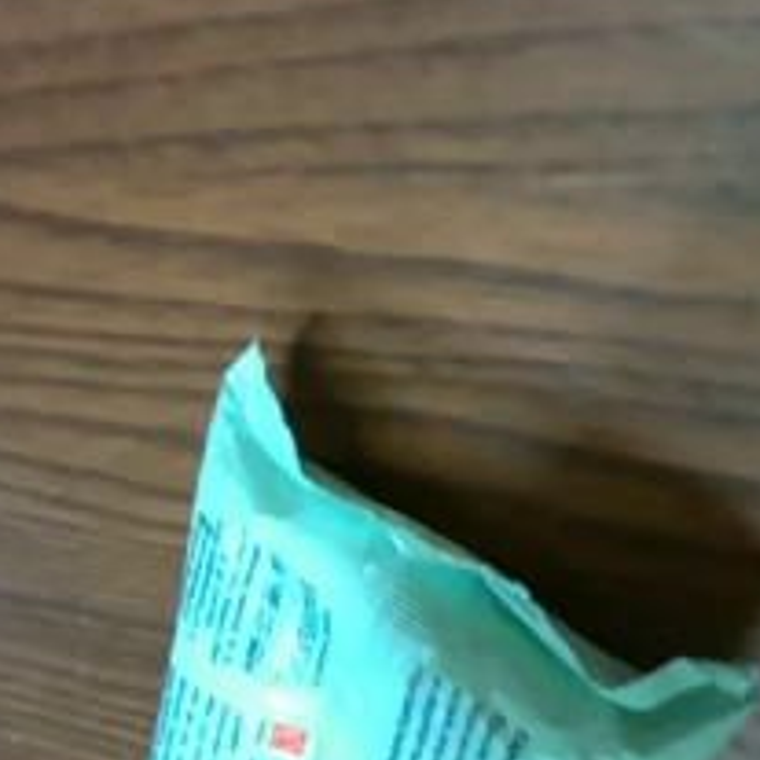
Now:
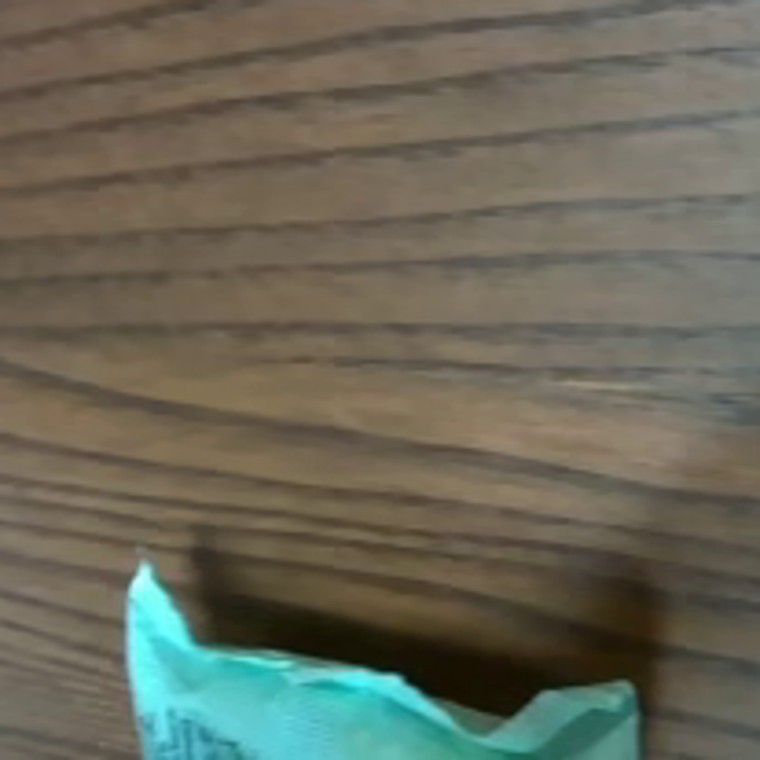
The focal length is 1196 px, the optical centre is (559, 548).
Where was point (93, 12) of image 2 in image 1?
out of view
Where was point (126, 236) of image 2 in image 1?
[75, 42]
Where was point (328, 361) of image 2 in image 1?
[298, 171]
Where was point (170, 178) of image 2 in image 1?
out of view
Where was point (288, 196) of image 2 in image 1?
out of view
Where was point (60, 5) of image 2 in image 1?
out of view
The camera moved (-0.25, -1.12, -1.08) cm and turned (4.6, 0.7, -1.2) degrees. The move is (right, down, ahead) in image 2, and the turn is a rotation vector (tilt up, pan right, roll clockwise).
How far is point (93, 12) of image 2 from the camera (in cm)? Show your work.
In image 1: out of view, so can't triangulate
Depth ≈ 16.9 cm
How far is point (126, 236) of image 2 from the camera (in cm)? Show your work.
In image 1: (75, 42)
Lens distortion: small
Without the rotation = (75, 42) rotated by (-4.6, -0.7, 1.2) degrees = (82, 140)
Shift in y = 140 - 236 = -96 px
Pixels from centre = 140 - 548 = -408 px
Depth = (focal length × move down - pixels from centre × move ahead) / shift = (1196 × (-1.12) - (-408) × (-1.08)) / (-96) = (-1339.52 - 440.64) / (-96) = -1780.16 / (-96) = 18.5 cm
